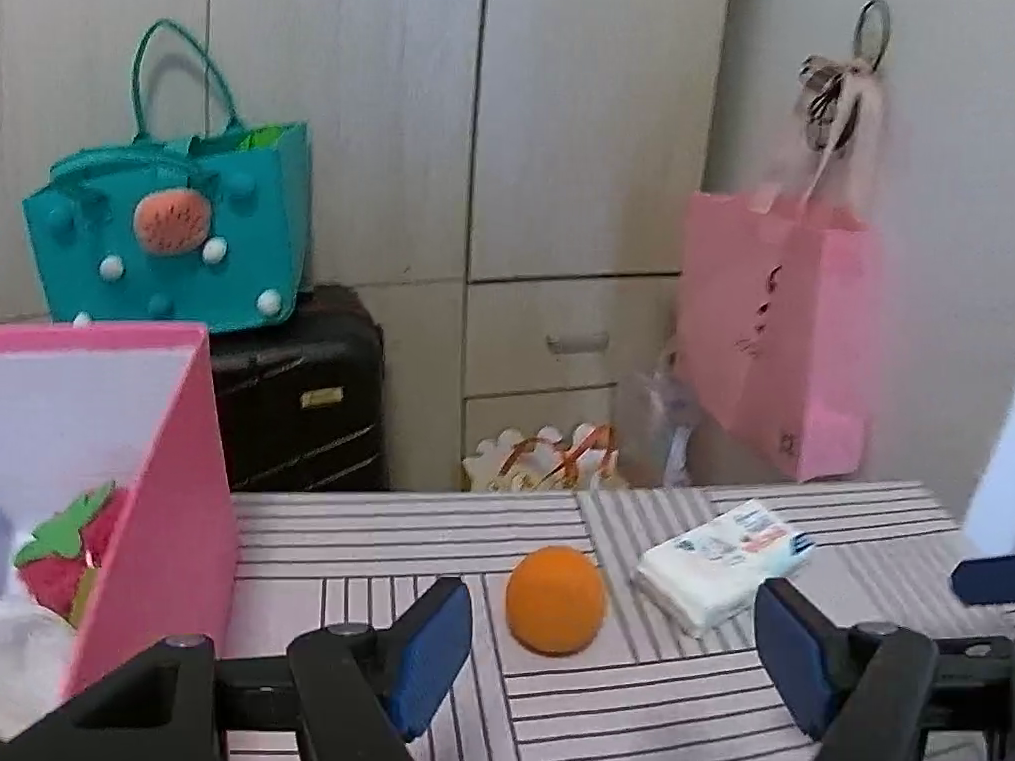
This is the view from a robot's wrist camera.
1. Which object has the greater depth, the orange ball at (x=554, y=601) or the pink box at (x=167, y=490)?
orange ball
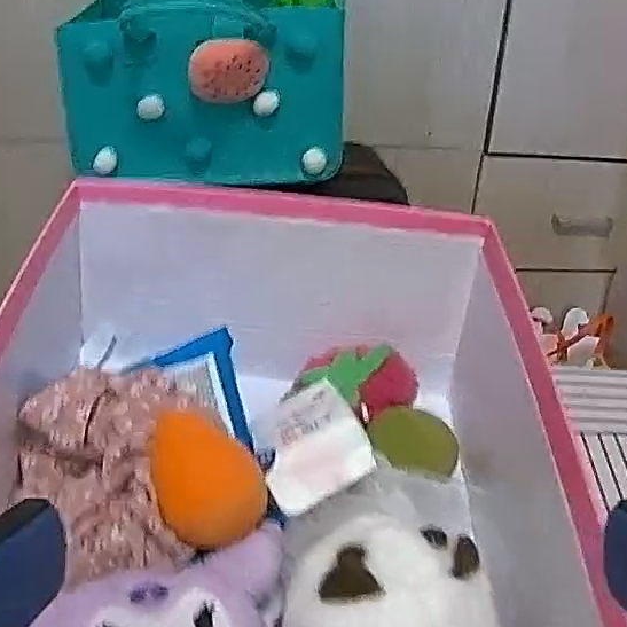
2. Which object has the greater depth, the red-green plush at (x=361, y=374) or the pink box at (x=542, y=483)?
red-green plush
